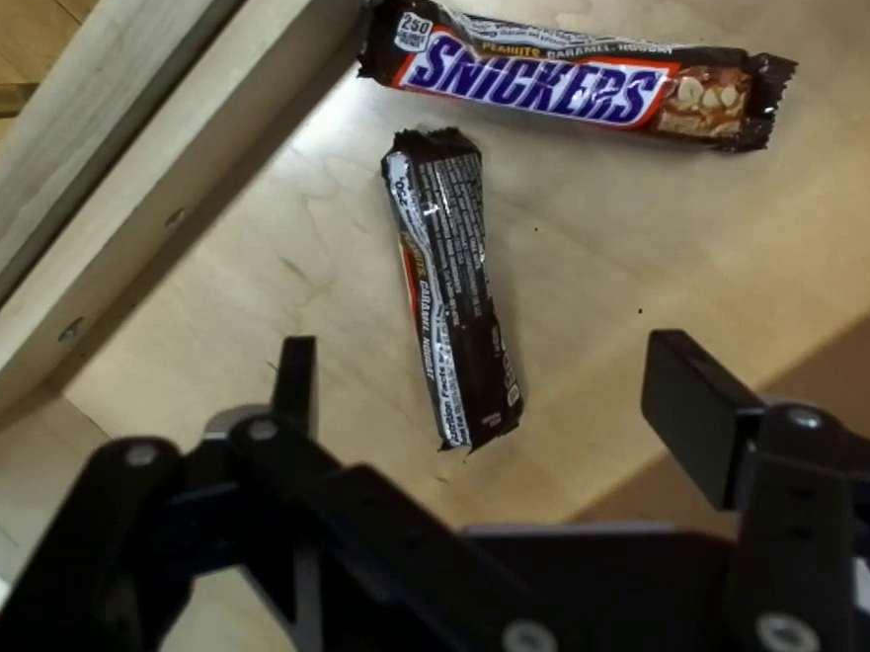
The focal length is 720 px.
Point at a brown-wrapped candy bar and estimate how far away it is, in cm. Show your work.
Position in the image: (691, 92)
Endpoints: (368, 35), (776, 107)
Size in the image = sqrt((776 - 368)^2 + (107 - 35)^2) = 414 px
Physical size: about 12.8 cm
Depth = focal length * physical size / size in the image = 720 * 12.8 / 414 = 22.3 cm
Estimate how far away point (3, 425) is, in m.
0.311
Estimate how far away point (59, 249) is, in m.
0.206
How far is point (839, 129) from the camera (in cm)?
24.4
